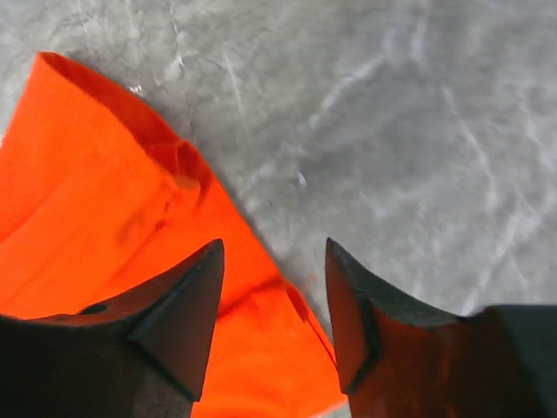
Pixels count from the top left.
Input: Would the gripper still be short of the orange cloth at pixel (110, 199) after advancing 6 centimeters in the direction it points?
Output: no
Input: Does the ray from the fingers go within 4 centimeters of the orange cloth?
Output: no
